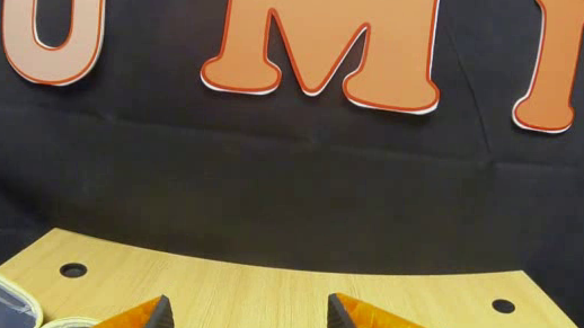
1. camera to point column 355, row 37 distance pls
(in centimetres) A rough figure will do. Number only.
48
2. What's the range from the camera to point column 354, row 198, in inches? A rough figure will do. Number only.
24
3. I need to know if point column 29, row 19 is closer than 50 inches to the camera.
Yes.
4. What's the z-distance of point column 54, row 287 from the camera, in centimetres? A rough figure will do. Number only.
50
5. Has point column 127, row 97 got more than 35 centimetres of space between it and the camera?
Yes.
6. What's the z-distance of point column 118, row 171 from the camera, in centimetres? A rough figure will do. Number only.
59
